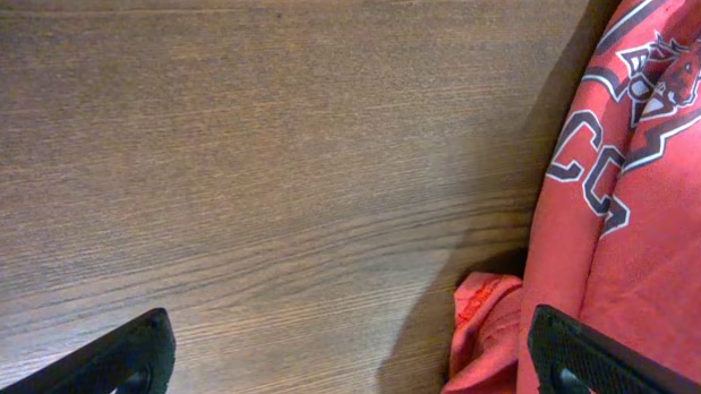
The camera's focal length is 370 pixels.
farther item, the spot at column 455, row 91 vs the spot at column 162, row 359: spot at column 455, row 91
the spot at column 203, row 28 observed depth (mm): 203
camera range to the spot at column 244, row 347 (mm): 227
dist the spot at column 162, row 359 to the spot at column 240, row 156 (mm): 140
d(the spot at column 244, row 347, the spot at column 411, row 314) (mm): 110
the spot at column 455, row 91–the spot at column 203, row 28 distance (mm): 156
the spot at column 165, row 241 distance from viewpoint (mm): 211
the spot at column 411, row 314 depth from viewpoint (mm): 248
